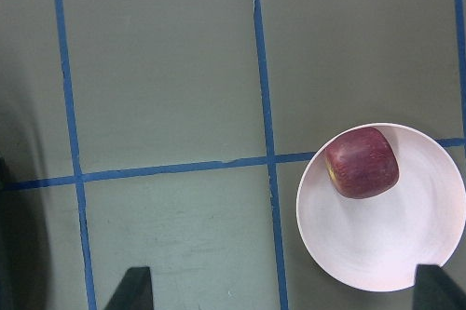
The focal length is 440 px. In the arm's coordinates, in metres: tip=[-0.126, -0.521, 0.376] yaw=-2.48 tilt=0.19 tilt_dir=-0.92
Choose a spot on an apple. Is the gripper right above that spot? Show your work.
Apple: at (362, 166)
Going straight down, the gripper lands at: (267, 197)
Offset right in the picture ≈ 0.097 m
Offset up in the picture ≈ 0.036 m
Picture right, in the arm's axes = (cos(yaw), sin(yaw)) = (cos(-2.48), sin(-2.48)) = (-0.789, -0.614)
Picture up, in the arm's axes = (-sin(yaw), cos(yaw)) = (0.614, -0.789)
Move = offset right * picture right + offset up * picture up = 0.097 * (-0.789, -0.614) + 0.036 * (0.614, -0.789) = (-0.054, -0.088) m
New position = tip + move = (-0.126, -0.521) + (-0.054, -0.088) = (-0.180, -0.609) m
Length of the move = sqrt((-0.054)^2 + (-0.088)^2) = 0.103 m
Lined up (within 0.02 m)? 0.103 >= 0.02, so no
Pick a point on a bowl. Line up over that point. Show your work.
Bowl: at (370, 242)
Going straight down, the gripper lands at: (267, 197)
Offset right in the picture ≈ 0.123 m
Offset up in the picture ≈ -0.057 m
Picture right, in the arm's axes = (cos(yaw), sin(yaw)) = (cos(-2.48), sin(-2.48)) = (-0.789, -0.614)
Picture up, in the arm's axes = (-sin(yaw), cos(yaw)) = (0.614, -0.789)
Move = offset right * picture right + offset up * picture up = 0.123 * (-0.789, -0.614) + (-0.057) * (0.614, -0.789) = (-0.132, -0.031) m
New position = tip + move = (-0.126, -0.521) + (-0.132, -0.031) = (-0.258, -0.552) m
Length of the move = sqrt((-0.132)^2 + (-0.031)^2) = 0.136 m
Lined up before the move (within 0.02 m)? 0.136 >= 0.02, so no
